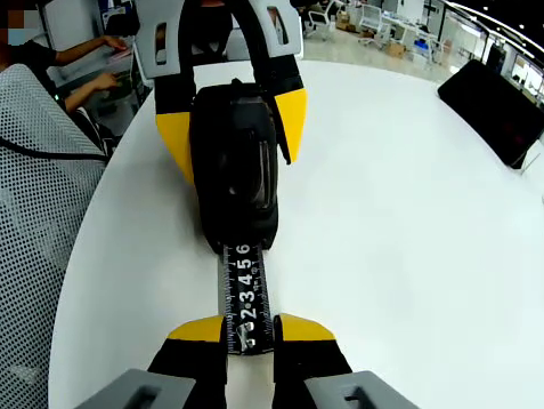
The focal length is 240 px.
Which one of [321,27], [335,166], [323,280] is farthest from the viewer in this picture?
[321,27]

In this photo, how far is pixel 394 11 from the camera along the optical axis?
10.112ft

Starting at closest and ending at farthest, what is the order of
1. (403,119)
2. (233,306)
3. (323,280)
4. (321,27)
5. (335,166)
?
(233,306)
(323,280)
(335,166)
(403,119)
(321,27)

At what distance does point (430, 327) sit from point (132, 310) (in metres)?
0.20

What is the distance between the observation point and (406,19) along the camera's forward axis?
305.7 cm

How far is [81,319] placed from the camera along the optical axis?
11.1cm

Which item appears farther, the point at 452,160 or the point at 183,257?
the point at 452,160

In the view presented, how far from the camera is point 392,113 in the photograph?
285 mm

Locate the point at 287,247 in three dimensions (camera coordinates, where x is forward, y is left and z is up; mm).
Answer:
(160, -11, -29)

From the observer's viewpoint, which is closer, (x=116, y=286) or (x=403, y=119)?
(x=116, y=286)

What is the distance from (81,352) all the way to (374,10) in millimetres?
4466

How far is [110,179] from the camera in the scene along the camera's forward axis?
7.48 inches

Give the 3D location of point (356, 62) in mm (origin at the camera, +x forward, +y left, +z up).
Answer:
(2361, -1028, 1644)

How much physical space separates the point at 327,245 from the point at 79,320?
18.2 centimetres

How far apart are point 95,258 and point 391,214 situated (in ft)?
0.77

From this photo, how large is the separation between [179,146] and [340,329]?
146 mm

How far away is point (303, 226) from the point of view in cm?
17.0

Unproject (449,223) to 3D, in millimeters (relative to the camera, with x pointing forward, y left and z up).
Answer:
(176, -162, -18)

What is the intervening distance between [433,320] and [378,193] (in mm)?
114

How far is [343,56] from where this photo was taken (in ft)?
8.14

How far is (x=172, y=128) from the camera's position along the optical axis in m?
0.13

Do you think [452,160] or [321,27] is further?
[321,27]

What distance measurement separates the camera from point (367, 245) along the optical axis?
0.533 feet
